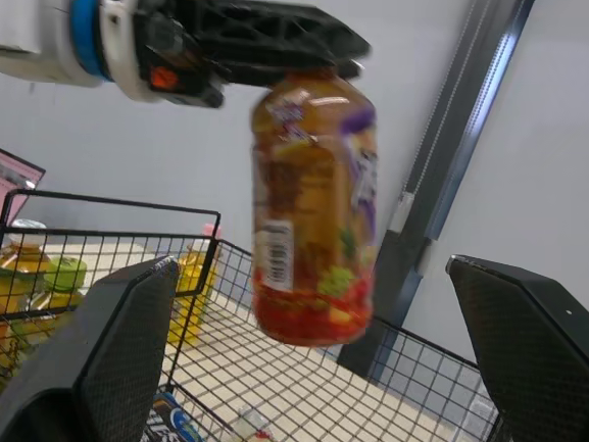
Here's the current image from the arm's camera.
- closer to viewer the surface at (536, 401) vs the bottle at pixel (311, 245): the surface at (536, 401)
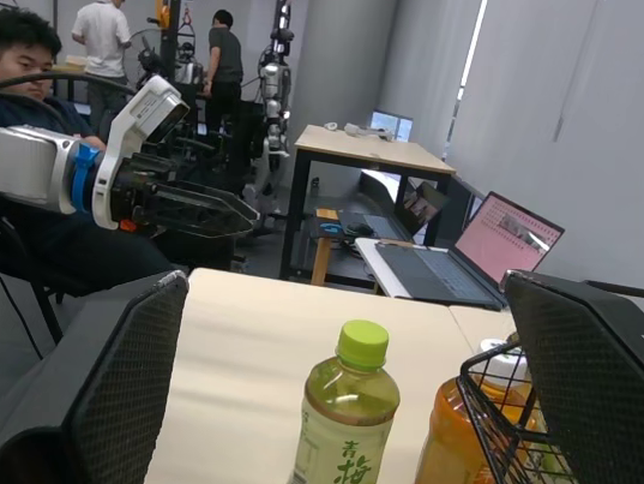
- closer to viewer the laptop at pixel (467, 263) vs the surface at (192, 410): the surface at (192, 410)
